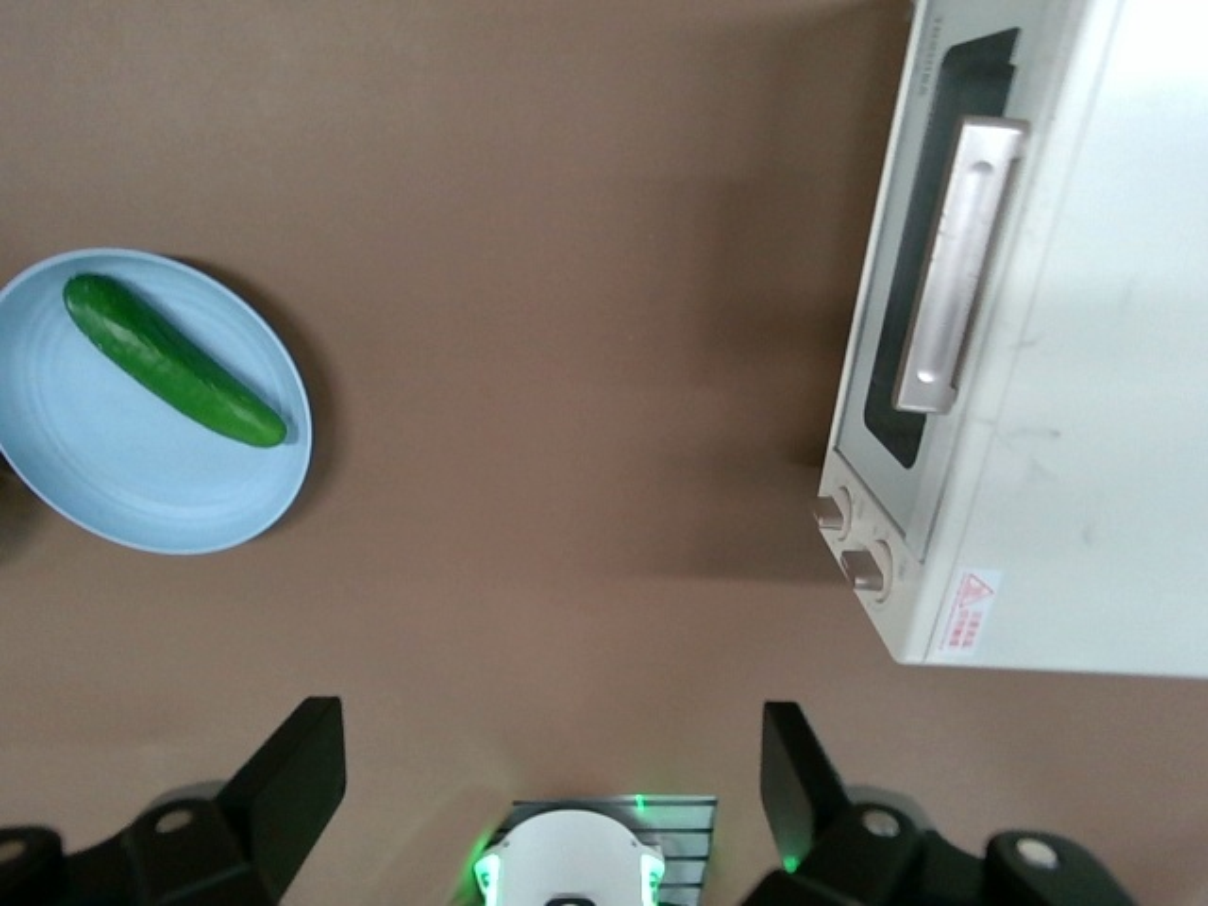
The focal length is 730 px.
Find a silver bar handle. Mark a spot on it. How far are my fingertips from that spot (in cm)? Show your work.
Where the fingertips would meet: at (566, 704), depth ≈ 15.5 cm
Silver bar handle: at (988, 150), depth ≈ 31.1 cm
Ahead = object depth - fingertip depth = 31.1 - 15.5 = 15.6 cm
Right of the fingertips ≈ 17.2 cm
Down from the fingertips ≈ -18.4 cm
Straight-line distance = √(ahead² + right² + down²) = √(15.6² + 17.2² + (-18.4)²) = 29.6 cm
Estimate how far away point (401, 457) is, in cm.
55.9
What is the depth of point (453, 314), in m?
0.519
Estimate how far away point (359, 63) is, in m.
0.456
